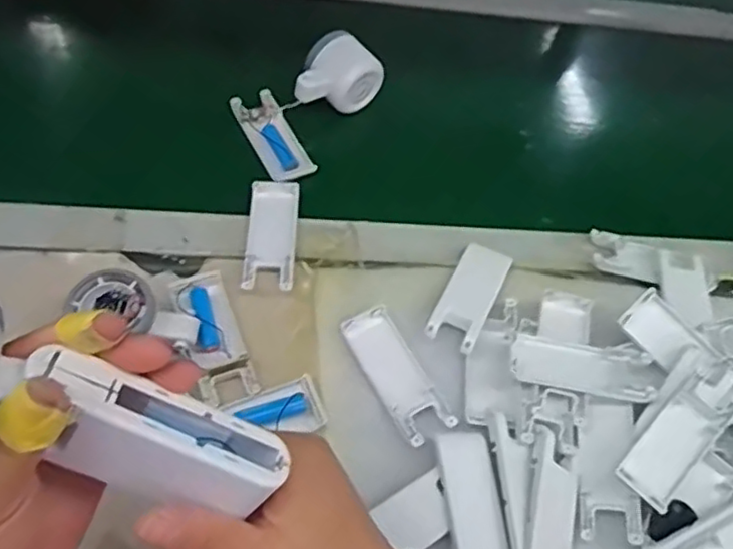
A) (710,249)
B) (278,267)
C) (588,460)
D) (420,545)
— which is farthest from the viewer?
(710,249)

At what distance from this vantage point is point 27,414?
0.207 m

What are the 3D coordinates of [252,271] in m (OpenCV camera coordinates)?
(-0.089, -0.002, 0.501)

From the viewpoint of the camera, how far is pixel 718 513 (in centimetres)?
43.6

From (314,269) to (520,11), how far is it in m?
0.436

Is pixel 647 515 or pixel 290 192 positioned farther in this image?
pixel 290 192

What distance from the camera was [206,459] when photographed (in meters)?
0.242

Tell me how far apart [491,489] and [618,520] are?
8.9cm

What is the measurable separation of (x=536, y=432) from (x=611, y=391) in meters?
0.065

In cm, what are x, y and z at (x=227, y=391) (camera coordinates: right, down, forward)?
(-9.9, 8.3, 45.4)

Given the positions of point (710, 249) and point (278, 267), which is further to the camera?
point (710, 249)

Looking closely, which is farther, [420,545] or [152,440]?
[420,545]

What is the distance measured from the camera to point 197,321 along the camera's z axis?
46.0 cm

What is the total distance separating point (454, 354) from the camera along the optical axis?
0.489 metres

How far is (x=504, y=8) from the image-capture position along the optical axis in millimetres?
738

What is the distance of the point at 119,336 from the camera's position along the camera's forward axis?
0.235 metres

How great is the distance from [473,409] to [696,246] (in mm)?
266

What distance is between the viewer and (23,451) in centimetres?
21.5

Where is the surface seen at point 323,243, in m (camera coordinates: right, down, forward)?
(-0.036, -0.025, 0.531)

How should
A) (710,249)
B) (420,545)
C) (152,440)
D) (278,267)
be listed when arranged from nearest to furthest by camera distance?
(152,440)
(420,545)
(278,267)
(710,249)

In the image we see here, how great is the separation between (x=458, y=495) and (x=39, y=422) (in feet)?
0.958

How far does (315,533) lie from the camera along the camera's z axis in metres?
0.267

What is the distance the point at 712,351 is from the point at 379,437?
0.857 feet
